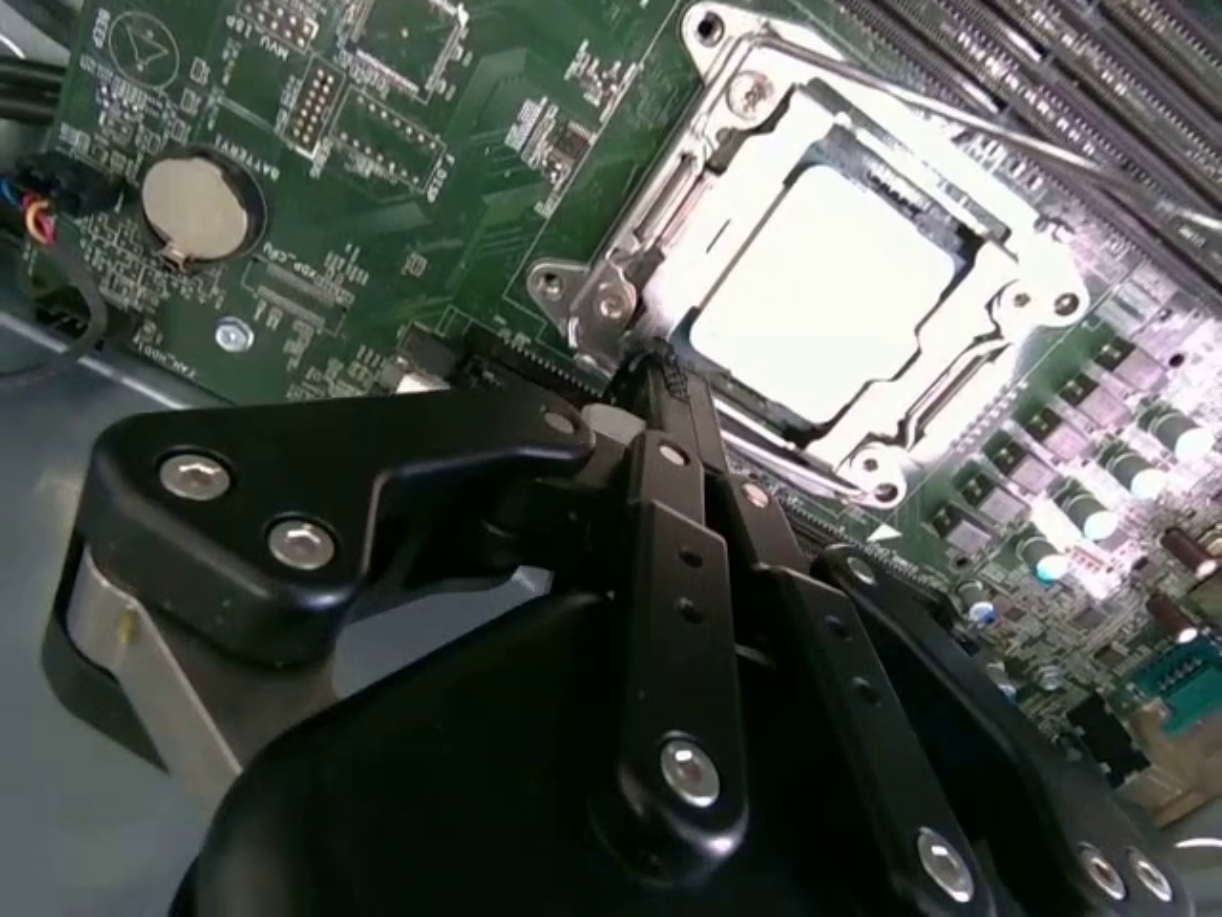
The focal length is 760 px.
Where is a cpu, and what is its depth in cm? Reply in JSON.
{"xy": [841, 287], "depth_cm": 15.1}
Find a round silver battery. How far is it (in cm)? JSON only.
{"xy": [197, 209], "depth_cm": 14.6}
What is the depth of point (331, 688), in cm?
7.4
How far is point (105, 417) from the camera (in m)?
0.153
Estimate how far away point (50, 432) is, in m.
0.143
